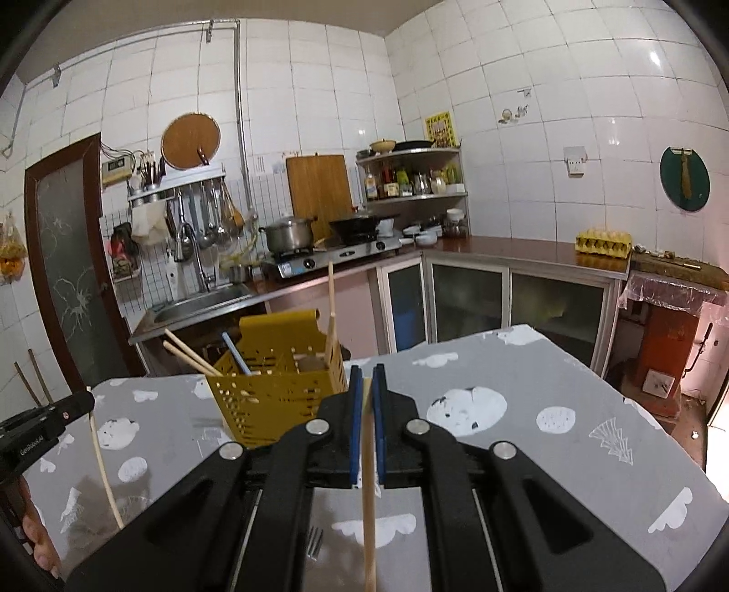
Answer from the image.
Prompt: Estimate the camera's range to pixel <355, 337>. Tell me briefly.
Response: The z-distance from the camera to pixel <355, 337> is 148 cm.

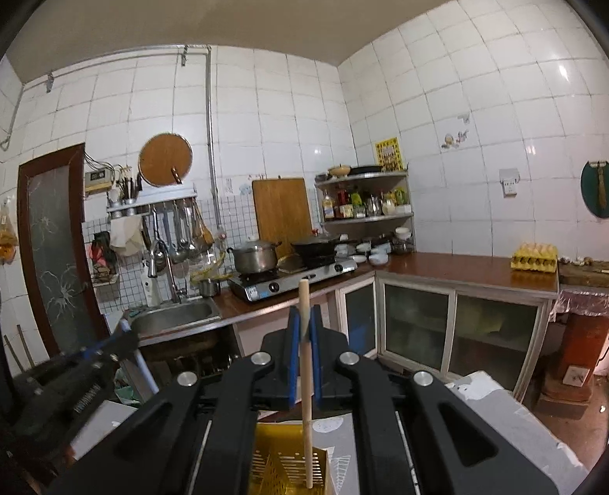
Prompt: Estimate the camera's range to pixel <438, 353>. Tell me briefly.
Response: The z-distance from the camera to pixel <438, 353> is 113 cm.

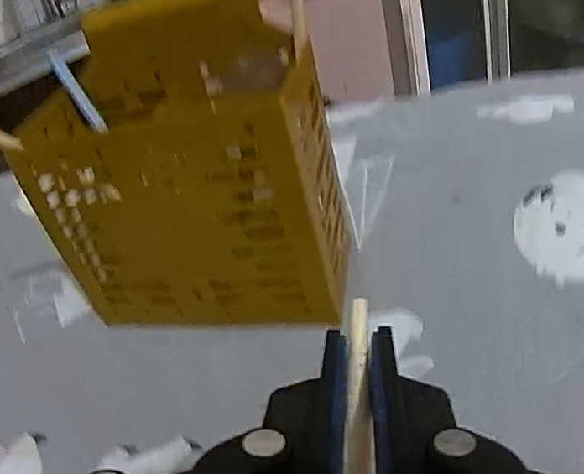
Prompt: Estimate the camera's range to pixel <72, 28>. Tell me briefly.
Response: The z-distance from the camera to pixel <72, 28> is 109 cm.

